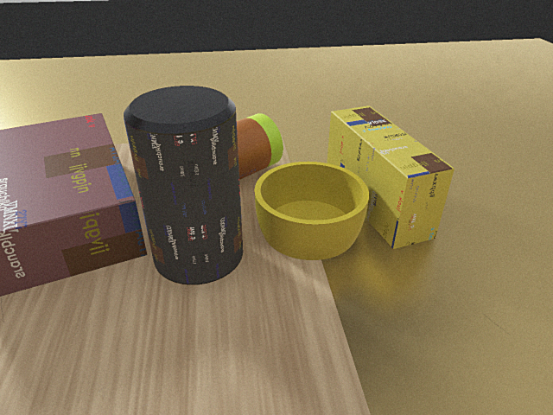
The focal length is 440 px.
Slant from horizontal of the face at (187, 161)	90°
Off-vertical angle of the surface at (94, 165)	90°
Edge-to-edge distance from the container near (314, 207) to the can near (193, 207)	1.5 centimetres
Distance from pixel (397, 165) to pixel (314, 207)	8.8 centimetres
